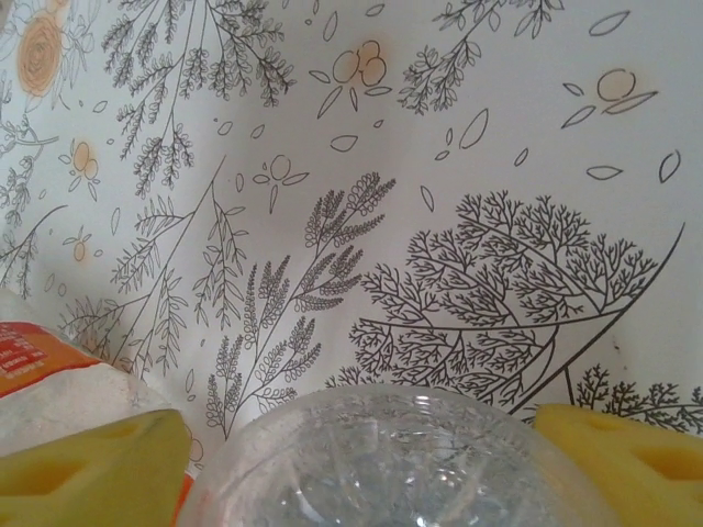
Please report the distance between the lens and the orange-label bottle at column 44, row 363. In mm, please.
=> around 147 mm
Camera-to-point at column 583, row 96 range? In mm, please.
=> around 99 mm
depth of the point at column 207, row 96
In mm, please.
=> around 155 mm
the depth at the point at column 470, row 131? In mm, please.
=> around 111 mm
